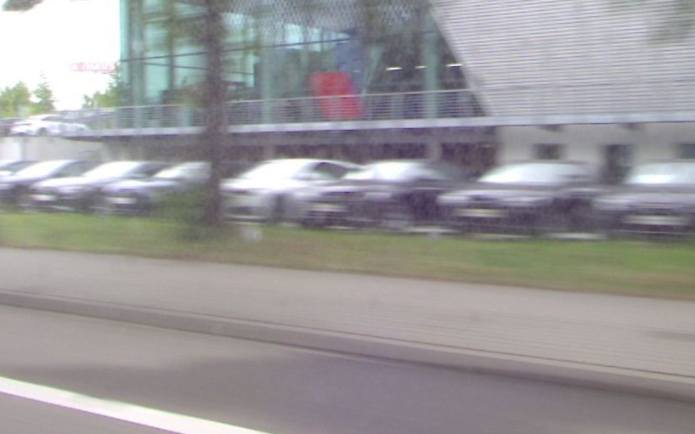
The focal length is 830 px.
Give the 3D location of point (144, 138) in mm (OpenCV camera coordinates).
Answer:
(-9629, -3639, 40633)

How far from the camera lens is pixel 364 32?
10.3 meters

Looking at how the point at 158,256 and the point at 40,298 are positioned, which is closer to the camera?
the point at 40,298

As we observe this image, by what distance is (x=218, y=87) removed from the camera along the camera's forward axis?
40.6ft

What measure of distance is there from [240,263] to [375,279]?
224cm

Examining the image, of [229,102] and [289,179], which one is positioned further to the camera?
[289,179]

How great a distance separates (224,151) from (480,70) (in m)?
19.1

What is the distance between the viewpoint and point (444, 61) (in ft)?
174

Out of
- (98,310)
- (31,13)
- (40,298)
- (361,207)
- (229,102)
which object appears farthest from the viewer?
(31,13)

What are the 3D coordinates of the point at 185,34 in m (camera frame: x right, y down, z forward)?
(-2.31, -2.54, 12.06)

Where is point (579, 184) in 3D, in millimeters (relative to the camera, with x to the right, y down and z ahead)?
(3931, -526, 13845)

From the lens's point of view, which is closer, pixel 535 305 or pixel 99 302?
pixel 535 305

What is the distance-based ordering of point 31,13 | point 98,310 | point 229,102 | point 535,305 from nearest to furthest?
point 535,305, point 98,310, point 229,102, point 31,13

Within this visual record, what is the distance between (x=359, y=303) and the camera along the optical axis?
791cm

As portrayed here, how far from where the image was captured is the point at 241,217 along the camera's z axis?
50.9ft

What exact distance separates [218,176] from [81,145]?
3839 cm

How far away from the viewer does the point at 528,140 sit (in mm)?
29252

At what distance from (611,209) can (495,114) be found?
18.3 metres

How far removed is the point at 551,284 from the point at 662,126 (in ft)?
66.1

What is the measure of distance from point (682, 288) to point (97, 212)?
11.3 m

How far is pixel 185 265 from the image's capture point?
10495 mm

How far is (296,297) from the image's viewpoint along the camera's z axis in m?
8.29

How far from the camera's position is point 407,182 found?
1533 cm
